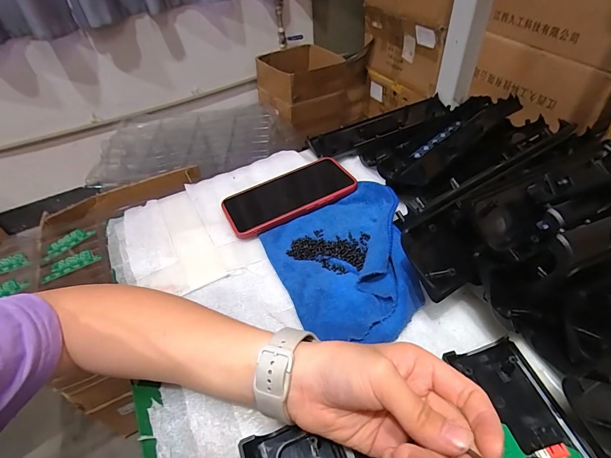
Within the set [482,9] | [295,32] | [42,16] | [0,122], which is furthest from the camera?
[295,32]

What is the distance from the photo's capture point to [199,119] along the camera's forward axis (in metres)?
1.464

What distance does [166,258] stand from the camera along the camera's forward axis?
39.3cm

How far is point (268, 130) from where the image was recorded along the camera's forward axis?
4.608ft

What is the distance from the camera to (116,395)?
83.0 centimetres

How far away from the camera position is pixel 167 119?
1510mm

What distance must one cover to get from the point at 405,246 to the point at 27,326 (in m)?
0.297

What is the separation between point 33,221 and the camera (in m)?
1.479

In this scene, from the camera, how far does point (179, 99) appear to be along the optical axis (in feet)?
5.044

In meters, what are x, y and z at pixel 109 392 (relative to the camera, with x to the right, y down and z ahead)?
(-0.457, 0.383, 0.812)

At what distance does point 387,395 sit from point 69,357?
0.827 ft

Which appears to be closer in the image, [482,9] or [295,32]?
[482,9]

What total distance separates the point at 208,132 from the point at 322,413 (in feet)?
4.619

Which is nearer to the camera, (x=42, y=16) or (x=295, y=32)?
(x=42, y=16)

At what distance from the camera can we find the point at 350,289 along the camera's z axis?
343 mm

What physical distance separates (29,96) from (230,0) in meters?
0.827

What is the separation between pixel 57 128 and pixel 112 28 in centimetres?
47.2

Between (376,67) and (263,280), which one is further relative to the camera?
(376,67)

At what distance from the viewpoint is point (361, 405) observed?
20.0 cm

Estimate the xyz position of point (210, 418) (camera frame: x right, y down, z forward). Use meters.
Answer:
(-0.074, 0.147, 0.270)

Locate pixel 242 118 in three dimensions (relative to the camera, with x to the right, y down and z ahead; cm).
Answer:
(-27.3, -47.7, 149.3)

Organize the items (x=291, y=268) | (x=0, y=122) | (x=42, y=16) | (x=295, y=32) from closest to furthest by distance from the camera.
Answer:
1. (x=291, y=268)
2. (x=42, y=16)
3. (x=0, y=122)
4. (x=295, y=32)

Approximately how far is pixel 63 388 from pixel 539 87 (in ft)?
5.099
